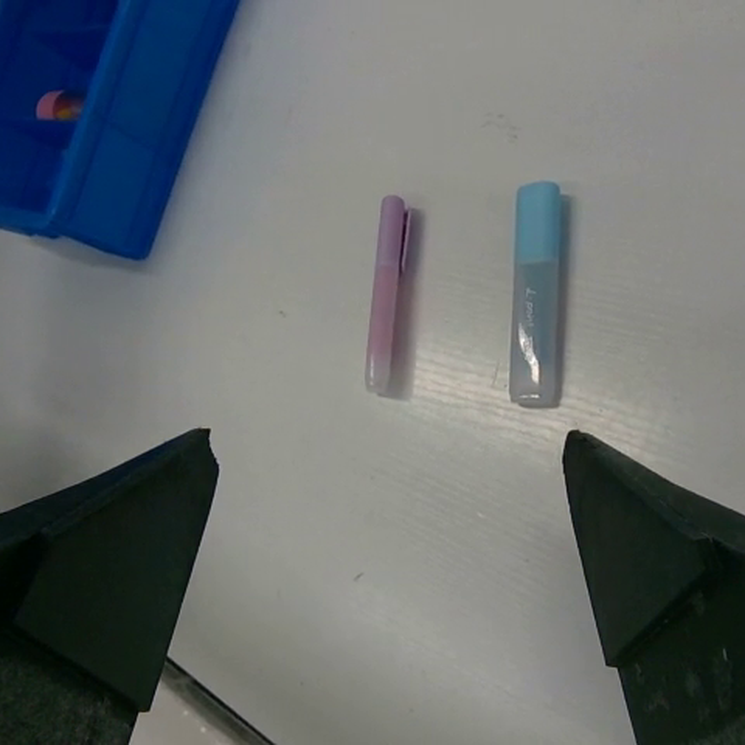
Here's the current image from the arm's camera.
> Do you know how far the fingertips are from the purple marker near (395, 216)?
23.6 centimetres
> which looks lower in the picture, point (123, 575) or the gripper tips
point (123, 575)
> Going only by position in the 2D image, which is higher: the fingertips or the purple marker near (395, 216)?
the purple marker near (395, 216)
